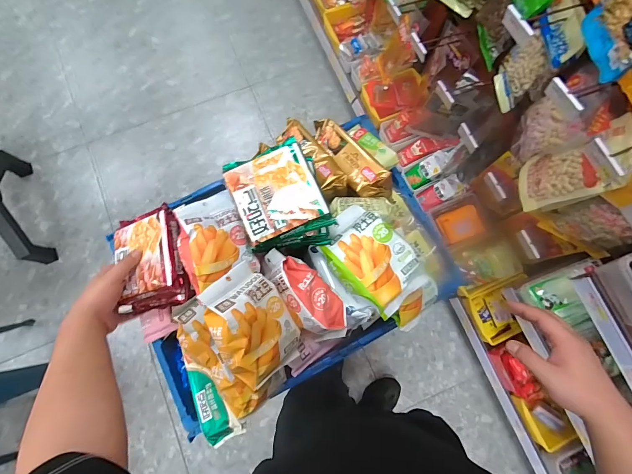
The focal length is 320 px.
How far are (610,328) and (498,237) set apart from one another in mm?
471

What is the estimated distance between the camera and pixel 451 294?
121.4 centimetres

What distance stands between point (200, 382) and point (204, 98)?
1385 mm

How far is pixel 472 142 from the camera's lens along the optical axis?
0.902m

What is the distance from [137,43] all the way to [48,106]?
1.737ft

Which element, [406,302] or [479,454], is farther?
[479,454]

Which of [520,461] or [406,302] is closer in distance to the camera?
[406,302]

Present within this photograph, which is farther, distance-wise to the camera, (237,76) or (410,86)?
(237,76)

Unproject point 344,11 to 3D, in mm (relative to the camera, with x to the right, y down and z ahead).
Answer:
(123, -963, 1373)

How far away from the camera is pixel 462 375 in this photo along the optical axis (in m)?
1.302

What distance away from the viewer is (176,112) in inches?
59.42

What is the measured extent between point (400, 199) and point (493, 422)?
1123mm

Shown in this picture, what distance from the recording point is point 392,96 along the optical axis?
4.139ft

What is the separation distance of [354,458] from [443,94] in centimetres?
93.0

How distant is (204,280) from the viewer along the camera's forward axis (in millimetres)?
462

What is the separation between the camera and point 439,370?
1.302m

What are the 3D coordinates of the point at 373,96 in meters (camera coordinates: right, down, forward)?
(0.228, -0.555, 1.271)

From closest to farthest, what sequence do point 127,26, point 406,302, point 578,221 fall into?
point 406,302
point 578,221
point 127,26

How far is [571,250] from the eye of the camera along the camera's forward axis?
3.049 feet

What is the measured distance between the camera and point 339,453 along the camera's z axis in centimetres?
41.1

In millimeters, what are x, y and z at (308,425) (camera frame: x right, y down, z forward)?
(-12, 289, 491)

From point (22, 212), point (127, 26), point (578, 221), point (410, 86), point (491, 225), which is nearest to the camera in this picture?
point (578, 221)

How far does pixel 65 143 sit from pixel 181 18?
0.849 meters
